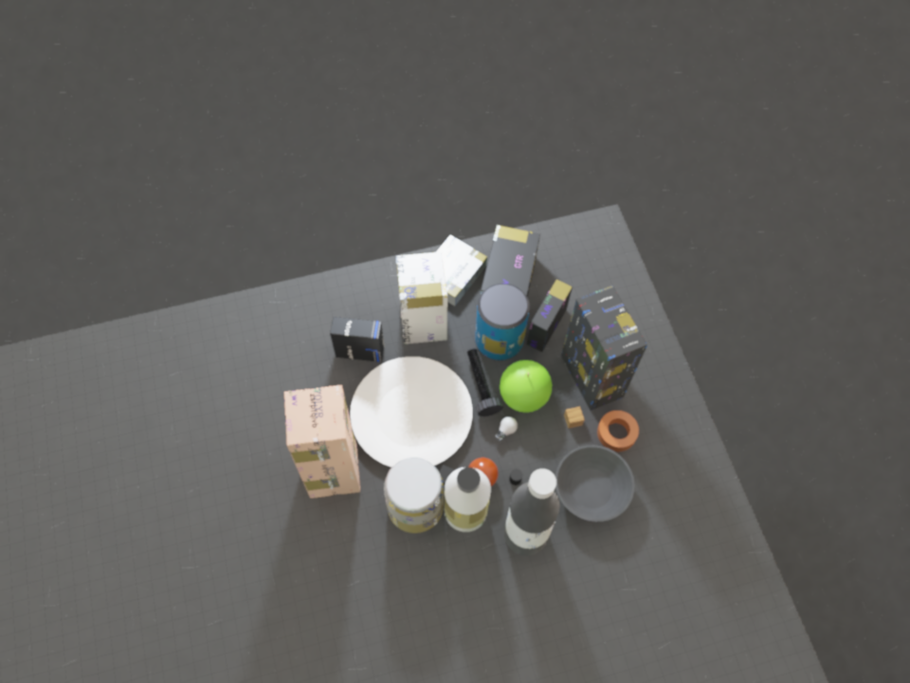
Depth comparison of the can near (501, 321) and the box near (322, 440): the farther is the can.
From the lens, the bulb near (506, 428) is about 1.27 m away.
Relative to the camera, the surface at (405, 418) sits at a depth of 1.30 m.
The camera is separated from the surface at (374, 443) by 1.27 m.
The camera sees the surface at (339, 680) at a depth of 1.14 m.
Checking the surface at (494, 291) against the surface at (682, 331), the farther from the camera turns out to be the surface at (682, 331).
